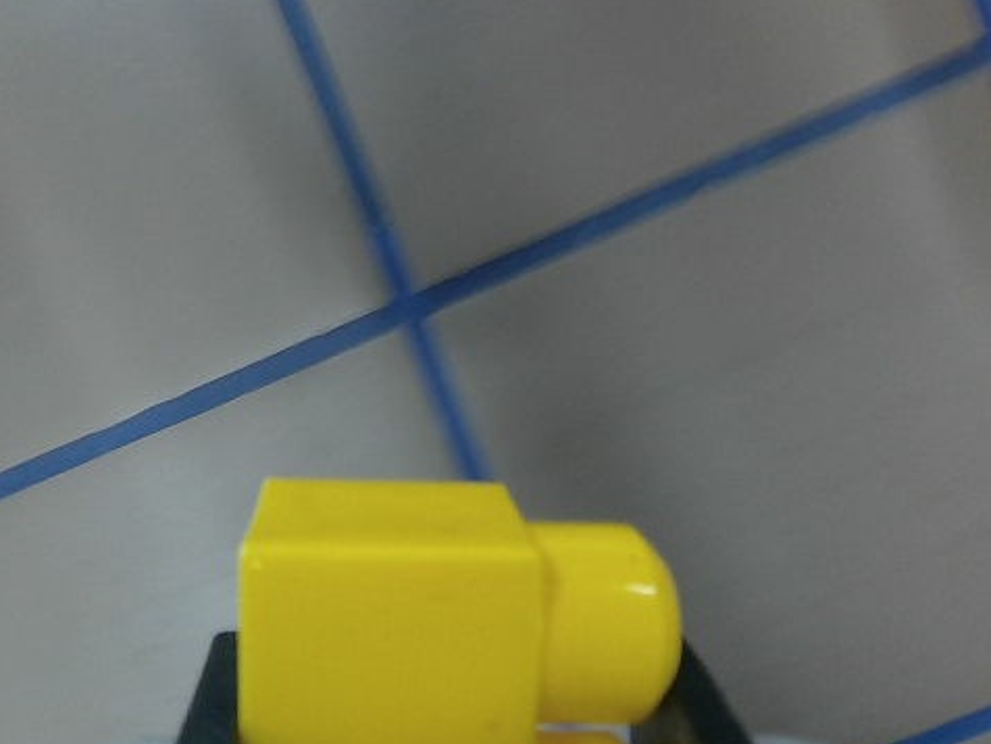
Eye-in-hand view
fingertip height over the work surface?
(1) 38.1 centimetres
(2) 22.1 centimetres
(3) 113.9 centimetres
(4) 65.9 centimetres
2
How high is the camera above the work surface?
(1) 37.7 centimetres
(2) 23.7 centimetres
1
